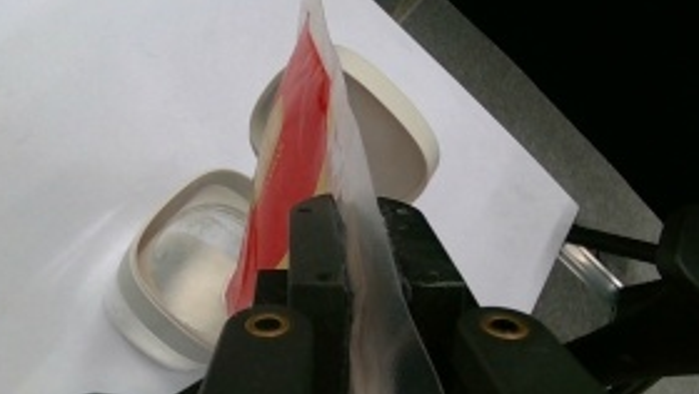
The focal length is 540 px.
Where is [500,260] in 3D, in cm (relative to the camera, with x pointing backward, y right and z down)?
(-44.4, 12.0, 5.2)

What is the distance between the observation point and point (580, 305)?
1.455 m

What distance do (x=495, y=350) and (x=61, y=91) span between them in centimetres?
32.7

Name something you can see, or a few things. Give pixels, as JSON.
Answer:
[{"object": "clear container", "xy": [180, 265]}]

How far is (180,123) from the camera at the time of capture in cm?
35.1

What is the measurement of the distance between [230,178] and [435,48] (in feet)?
4.356

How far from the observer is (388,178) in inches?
8.55

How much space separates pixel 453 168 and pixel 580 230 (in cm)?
109.0

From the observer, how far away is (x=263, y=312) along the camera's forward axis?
7.7cm

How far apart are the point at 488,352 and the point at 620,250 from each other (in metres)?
1.453

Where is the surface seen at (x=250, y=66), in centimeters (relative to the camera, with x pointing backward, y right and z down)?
(-39.3, -7.2, -9.4)

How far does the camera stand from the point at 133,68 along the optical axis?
1.140 feet

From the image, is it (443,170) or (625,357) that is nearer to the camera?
(443,170)

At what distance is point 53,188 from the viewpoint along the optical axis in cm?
29.7

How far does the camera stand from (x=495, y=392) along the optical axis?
6.4 centimetres

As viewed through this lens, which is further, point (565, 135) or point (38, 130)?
point (565, 135)

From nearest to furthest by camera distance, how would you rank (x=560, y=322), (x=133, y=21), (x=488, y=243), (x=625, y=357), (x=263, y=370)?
(x=263, y=370) → (x=133, y=21) → (x=488, y=243) → (x=625, y=357) → (x=560, y=322)

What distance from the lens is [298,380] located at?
64mm
